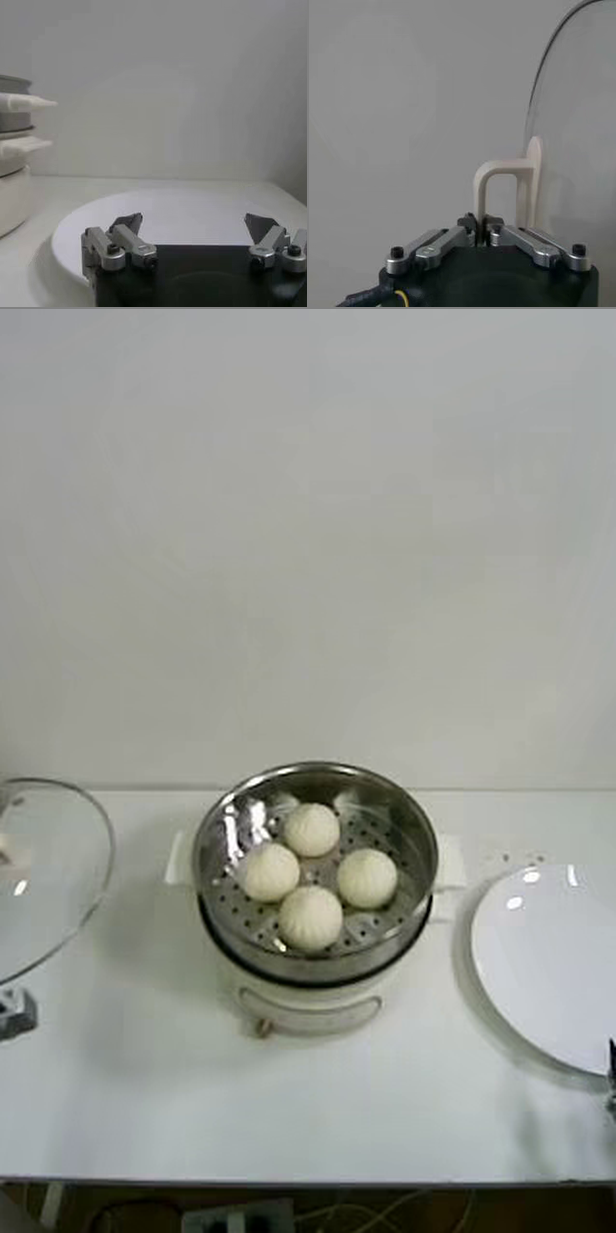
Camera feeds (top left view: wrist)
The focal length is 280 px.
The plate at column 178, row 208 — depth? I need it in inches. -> 19.1 in
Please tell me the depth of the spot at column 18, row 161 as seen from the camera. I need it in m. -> 0.420 m
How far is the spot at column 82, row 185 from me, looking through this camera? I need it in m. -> 0.672 m
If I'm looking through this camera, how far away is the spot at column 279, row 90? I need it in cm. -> 66.2 cm
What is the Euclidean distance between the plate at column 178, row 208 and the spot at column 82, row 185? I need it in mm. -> 283 mm
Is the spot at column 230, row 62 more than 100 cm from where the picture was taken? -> no
